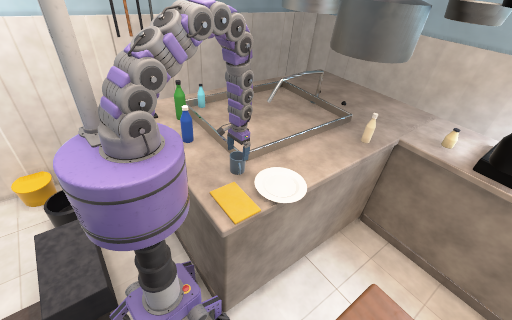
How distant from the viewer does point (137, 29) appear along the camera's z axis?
2.08 meters

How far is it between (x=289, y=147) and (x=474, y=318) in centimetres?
167.2

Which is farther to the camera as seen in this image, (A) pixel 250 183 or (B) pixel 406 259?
(B) pixel 406 259

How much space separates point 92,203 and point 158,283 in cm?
60.8

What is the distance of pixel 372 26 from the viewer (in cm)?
111.7

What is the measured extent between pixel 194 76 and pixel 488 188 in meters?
2.46

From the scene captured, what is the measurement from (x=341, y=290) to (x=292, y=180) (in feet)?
3.29

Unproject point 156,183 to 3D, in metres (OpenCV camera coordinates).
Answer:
(-0.263, 0.062, 0.678)

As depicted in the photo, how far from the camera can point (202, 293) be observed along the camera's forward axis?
1676mm

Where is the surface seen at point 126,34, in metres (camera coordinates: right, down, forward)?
(-1.038, -1.006, 2.054)

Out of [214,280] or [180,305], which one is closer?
[180,305]

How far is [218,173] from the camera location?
1313 millimetres

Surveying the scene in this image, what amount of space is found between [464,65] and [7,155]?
3779mm

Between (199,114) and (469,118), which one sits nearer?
(199,114)

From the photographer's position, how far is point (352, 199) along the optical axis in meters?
1.92

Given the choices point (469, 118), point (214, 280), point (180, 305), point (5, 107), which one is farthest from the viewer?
point (469, 118)

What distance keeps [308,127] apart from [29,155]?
2241 mm

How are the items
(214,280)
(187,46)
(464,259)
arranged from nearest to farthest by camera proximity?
1. (187,46)
2. (214,280)
3. (464,259)

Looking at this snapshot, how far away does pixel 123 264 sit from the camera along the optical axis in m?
1.79

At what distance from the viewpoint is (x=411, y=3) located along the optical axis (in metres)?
1.06

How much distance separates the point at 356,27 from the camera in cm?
115.6

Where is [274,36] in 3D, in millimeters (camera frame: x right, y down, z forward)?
(211, -1411, 2929)

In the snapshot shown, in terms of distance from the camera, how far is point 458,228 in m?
1.66
